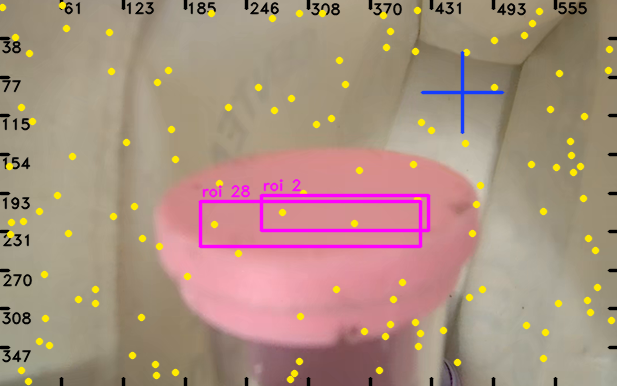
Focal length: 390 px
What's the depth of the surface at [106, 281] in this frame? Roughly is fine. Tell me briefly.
Estimated at 76 millimetres.
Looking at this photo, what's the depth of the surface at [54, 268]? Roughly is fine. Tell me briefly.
Looks like 72 millimetres.
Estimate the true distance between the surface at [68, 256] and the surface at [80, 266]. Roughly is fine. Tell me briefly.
Approximately 3 millimetres.
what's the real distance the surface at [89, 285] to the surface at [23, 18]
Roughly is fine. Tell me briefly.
Looks like 41 millimetres.
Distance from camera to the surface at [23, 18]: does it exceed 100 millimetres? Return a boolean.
False
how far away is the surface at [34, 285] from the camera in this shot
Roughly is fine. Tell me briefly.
69 millimetres from the camera.
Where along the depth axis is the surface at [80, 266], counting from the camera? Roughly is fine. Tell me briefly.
The camera is 74 millimetres from the surface at [80, 266].
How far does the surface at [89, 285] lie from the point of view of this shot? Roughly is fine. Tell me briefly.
The surface at [89, 285] sits about 74 millimetres away.
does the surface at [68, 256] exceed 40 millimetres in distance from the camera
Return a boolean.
True
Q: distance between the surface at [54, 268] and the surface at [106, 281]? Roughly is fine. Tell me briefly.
Around 8 millimetres, point to point.
